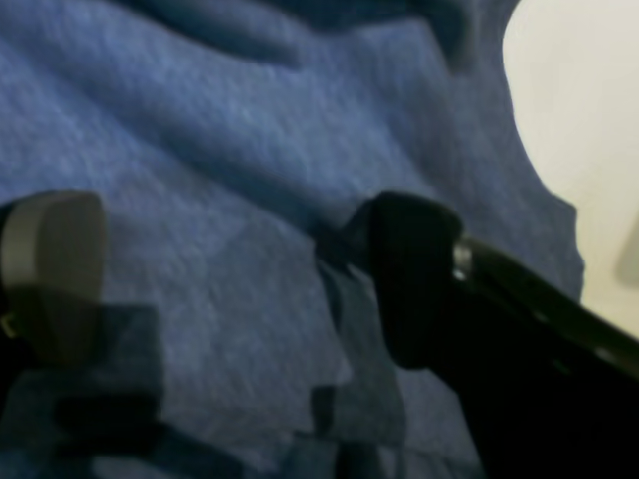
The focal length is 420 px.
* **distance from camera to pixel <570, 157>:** 234 mm.
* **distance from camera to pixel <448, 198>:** 190 mm.
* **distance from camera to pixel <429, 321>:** 81 mm.
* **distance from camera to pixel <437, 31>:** 189 mm.
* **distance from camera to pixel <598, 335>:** 60 mm.
